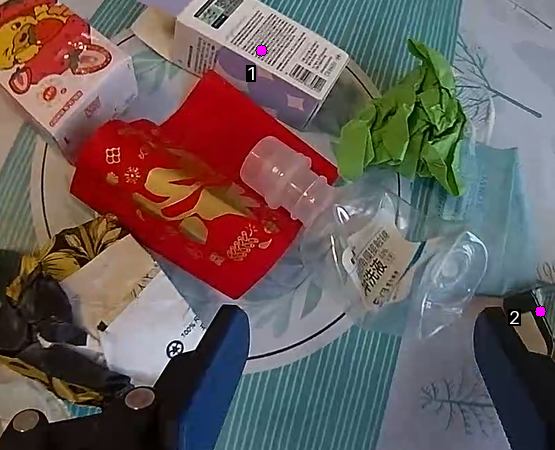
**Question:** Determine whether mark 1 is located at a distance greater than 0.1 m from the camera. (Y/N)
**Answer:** Y

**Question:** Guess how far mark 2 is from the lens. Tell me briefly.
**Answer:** It's about 0.193 m away.

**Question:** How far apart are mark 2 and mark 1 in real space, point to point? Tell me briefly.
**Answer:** It's about 0.197 m.

